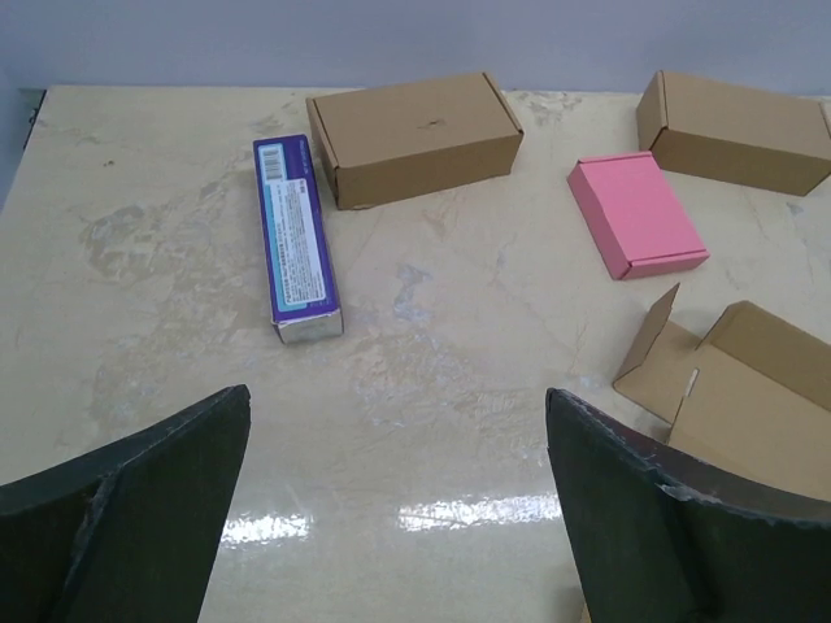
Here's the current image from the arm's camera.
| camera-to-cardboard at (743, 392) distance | 41.8 cm |
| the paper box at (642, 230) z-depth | 45.9 cm |
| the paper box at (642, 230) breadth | 9.0 cm |
